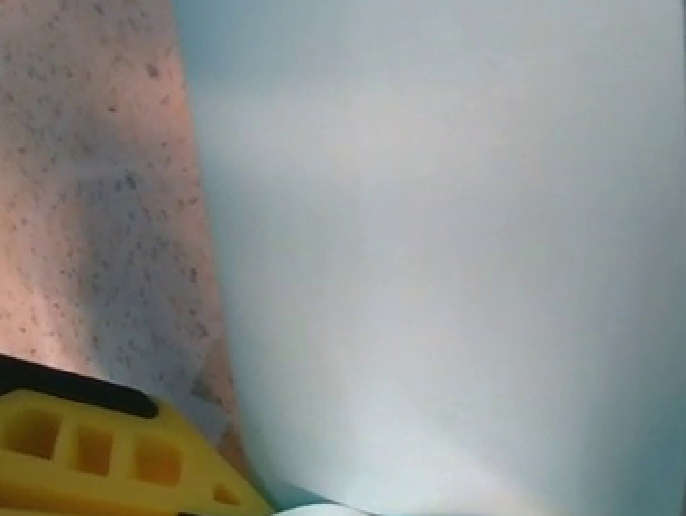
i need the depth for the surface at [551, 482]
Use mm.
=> 103 millimeters.
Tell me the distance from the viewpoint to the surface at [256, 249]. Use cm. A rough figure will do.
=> 15 centimeters.
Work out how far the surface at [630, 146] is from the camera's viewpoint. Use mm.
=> 87 millimeters.
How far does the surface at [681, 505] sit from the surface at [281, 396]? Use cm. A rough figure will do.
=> 8 centimeters.
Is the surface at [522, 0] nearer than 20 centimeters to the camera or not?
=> Yes.
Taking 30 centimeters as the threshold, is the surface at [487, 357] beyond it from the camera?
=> No.
